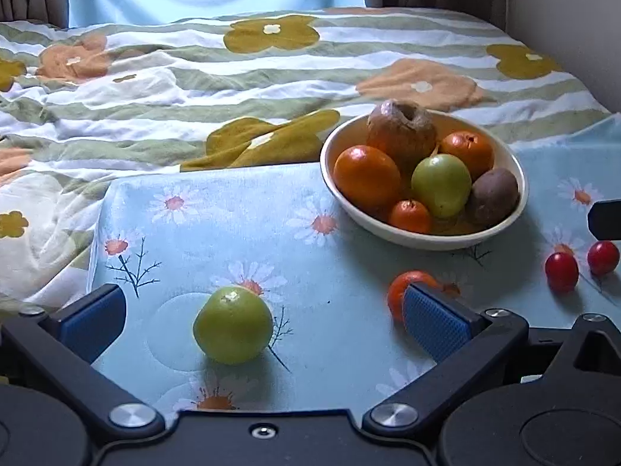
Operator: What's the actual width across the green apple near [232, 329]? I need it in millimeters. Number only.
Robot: 48
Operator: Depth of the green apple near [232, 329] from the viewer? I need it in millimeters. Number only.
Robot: 266
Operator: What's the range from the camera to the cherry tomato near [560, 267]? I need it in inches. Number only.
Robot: 11.6
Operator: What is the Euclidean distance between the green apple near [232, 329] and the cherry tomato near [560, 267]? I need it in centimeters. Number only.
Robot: 26.1
